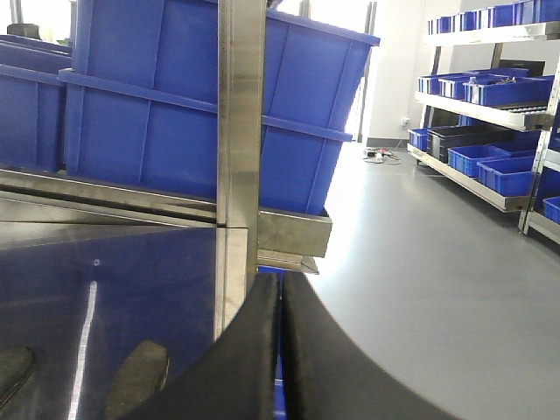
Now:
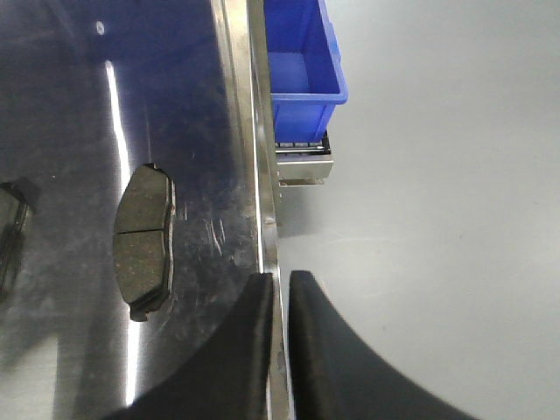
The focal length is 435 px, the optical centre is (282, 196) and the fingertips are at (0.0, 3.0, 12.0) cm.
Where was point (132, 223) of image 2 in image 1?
[129, 378]
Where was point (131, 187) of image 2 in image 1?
[133, 354]
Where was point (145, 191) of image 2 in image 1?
[146, 357]
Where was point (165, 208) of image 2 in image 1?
[160, 372]
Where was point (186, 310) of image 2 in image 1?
out of view
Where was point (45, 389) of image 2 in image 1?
out of view
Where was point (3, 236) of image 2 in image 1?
[9, 381]
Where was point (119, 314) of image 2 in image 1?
out of view
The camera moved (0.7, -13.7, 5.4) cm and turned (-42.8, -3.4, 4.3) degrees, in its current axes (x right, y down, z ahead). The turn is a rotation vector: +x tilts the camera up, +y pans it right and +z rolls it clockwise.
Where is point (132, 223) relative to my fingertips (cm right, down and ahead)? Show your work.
Same point in image 1: (129, 378)
Lens distortion: small
With the camera's turn undone = (129, 378) rotated by (42.8, 3.4, -4.3) degrees = (163, 47)
Shift in y = 47 - 223 = -176 px
Pixels from centre = 47 - 196 = -149 px
Depth = (focal length * move down - pixels from centre * move ahead) / shift = (435 * (-13.7) - (-149) * 5.4) / (-176) = (-5959.5 - (-804.6)) / (-176) = -5154.9 / (-176) = 29.3 cm
Right of the camera = (x - centre x) * depth / focal length = (132 - 282) * 29.3 / 435 = -10.1 cm
Down from the camera = (y - centre y) * depth / focal length = (223 - 196) * 29.3 / 435 = 1.8 cm
From the fingertips = (right, down, depth) - fingertips = (-10.1, 1.8, 29.3) - (0.0, 3.0, 12.0) = (-10.1, -1.2, 17.3) cm
Between the fingers? no
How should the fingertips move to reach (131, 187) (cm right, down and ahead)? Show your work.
Same point in image 1: (133, 354)
Lens distortion: small
With the camera's turn undone = (133, 354) rotated by (42.8, 3.4, -4.3) degrees = (160, 23)
Shift in y = 23 - 187 = -164 px
Pixels from centre = 23 - 196 = -173 px
Depth = (focal length * move down - pixels from centre * move ahead) / shift = (435 * (-13.7) - (-173) * 5.4) / (-164) = (-5959.5 - (-934.2)) / (-164) = -5025.3 / (-164) = 30.6 cm
Right of the camera = (x - centre x) * depth / focal length = (131 - 282) * 30.6 / 435 = -10.6 cm
Down from the camera = (y - centre y) * depth / focal length = (187 - 196) * 30.6 / 435 = -0.6 cm
From the fingertips = (right, down, depth) - fingertips = (-10.6, -0.6, 30.6) - (0.0, 3.0, 12.0) = (-10.6, -3.6, 18.6) cm
Between the fingers? no
